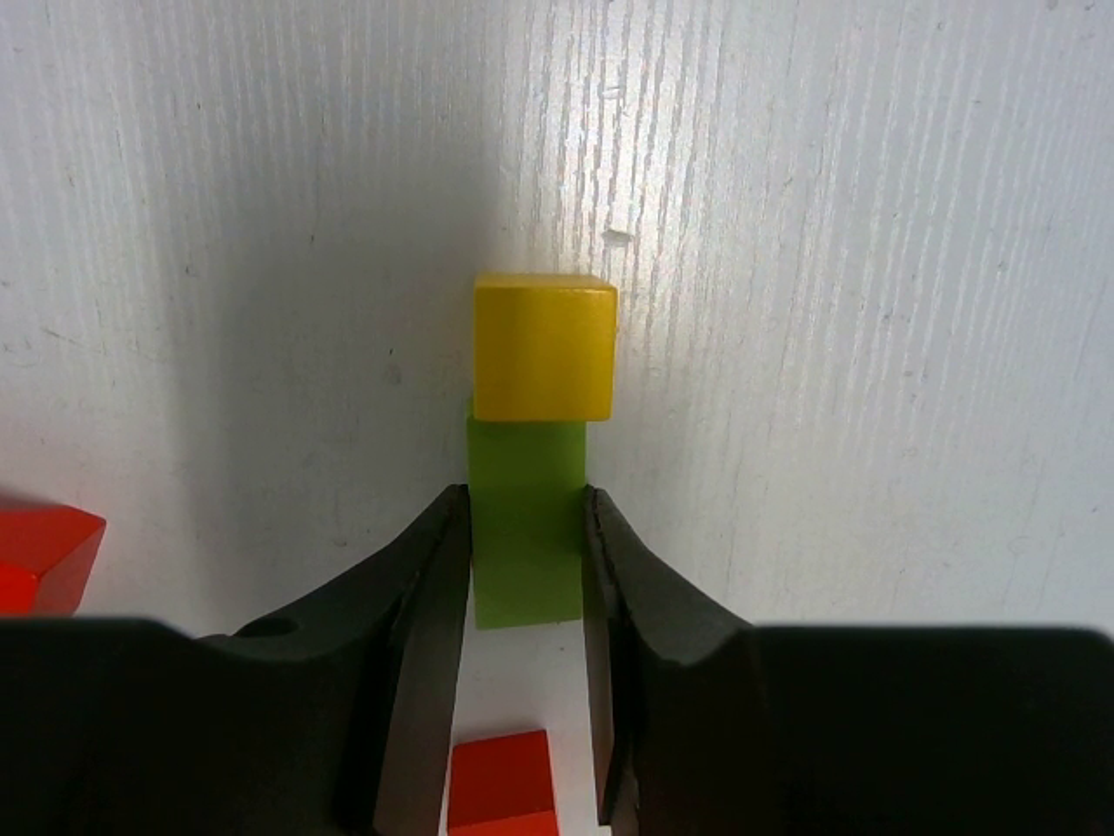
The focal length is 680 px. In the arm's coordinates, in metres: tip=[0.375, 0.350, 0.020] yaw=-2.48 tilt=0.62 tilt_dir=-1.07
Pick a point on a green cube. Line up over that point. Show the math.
Green cube: pixel (528, 479)
Going straight down, the gripper lands at: (528, 504)
Gap right in the image: about -0.001 m
Gap up in the image: about 0.008 m
Image right, in the arm's axes = (cos(yaw), sin(yaw)) = (cos(-2.48), sin(-2.48)) = (-0.789, -0.614)
Image up, in the arm's axes = (-sin(yaw), cos(yaw)) = (0.614, -0.789)
Move = gap right * image right + gap up * image up = -0.001 * (-0.789, -0.614) + 0.008 * (0.614, -0.789) = (0.006, -0.006) m
New position = tip + move = (0.375, 0.350) + (0.006, -0.006) = (0.381, 0.344) m
Length of the move = sqrt(0.006^2 + (-0.006)^2) = 0.008 m
Already lined up (within 0.02 m)? 0.008 < 0.02, so yes
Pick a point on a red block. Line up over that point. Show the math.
Red block: pixel (500, 782)
Going straight down, the gripper lands at: (528, 504)
Gap right in the image: about -0.007 m
Gap up in the image: about -0.068 m
Image right, in the arm's axes = (cos(yaw), sin(yaw)) = (cos(-2.48), sin(-2.48)) = (-0.789, -0.614)
Image up, in the arm's axes = (-sin(yaw), cos(yaw)) = (0.614, -0.789)
Move = gap right * image right + gap up * image up = -0.007 * (-0.789, -0.614) + (-0.068) * (0.614, -0.789) = (-0.036, 0.058) m
New position = tip + move = (0.375, 0.350) + (-0.036, 0.058) = (0.339, 0.408) m
Length of the move = sqrt((-0.036)^2 + 0.058^2) = 0.068 m
Already lined up (within 0.02 m)? 0.068 >= 0.02, so no
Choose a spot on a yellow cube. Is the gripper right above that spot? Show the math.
Yellow cube: pixel (543, 326)
Going straight down, the gripper lands at: (528, 504)
Gap right in the image: about 0.001 m
Gap up in the image: about 0.042 m
Image right, in the arm's axes = (cos(yaw), sin(yaw)) = (cos(-2.48), sin(-2.48)) = (-0.789, -0.614)
Image up, in the arm's axes = (-sin(yaw), cos(yaw)) = (0.614, -0.789)
Move = gap right * image right + gap up * image up = 0.001 * (-0.789, -0.614) + 0.042 * (0.614, -0.789) = (0.025, -0.034) m
New position = tip + move = (0.375, 0.350) + (0.025, -0.034) = (0.400, 0.316) m
Length of the move = sqrt(0.025^2 + (-0.034)^2) = 0.042 m
Lined up (within 0.02 m)? 0.042 >= 0.02, so no
